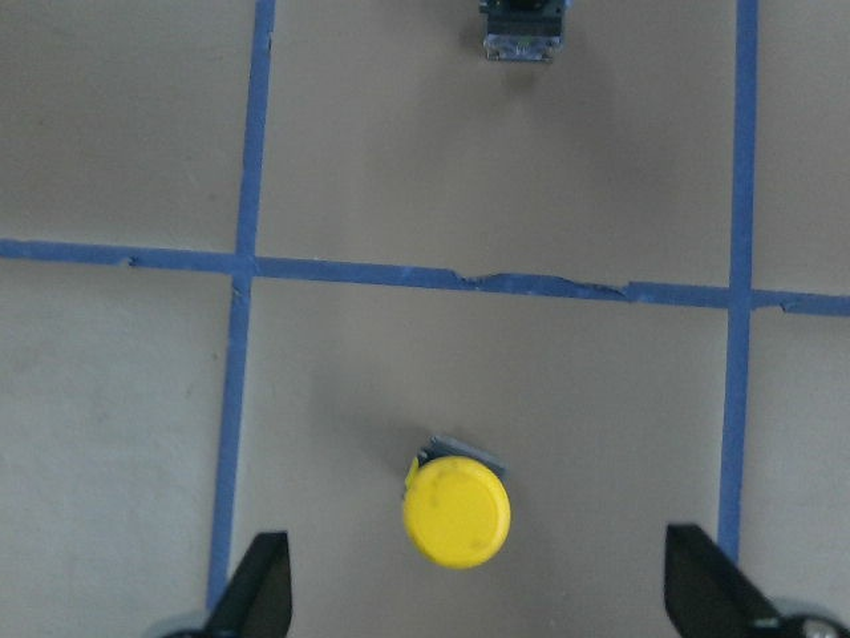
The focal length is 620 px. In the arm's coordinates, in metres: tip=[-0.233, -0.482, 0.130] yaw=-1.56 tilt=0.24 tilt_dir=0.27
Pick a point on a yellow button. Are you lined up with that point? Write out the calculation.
Yellow button: at (456, 499)
Where the gripper would land: (472, 500)
Gap right in the picture ≈ -0.006 m
Gap up in the picture ≈ 0.000 m
Picture right, in the arm's axes = (cos(yaw), sin(yaw)) = (cos(-1.56), sin(-1.56)) = (0.011, -1.000)
Picture up, in the arm's axes = (-sin(yaw), cos(yaw)) = (1.000, 0.011)
Move = gap right · picture right + gap up · picture up = -0.006 · (0.011, -1.000) + 0.000 · (1.000, 0.011) = (0.000, 0.006) m
Goal = tip + move = (-0.233, -0.482) + (0.000, 0.006) = (-0.233, -0.476) m
Length of the move = √(0.000² + 0.006²) = 0.006 m
Lined up (within 0.02 m)? 0.006 < 0.02, so yes
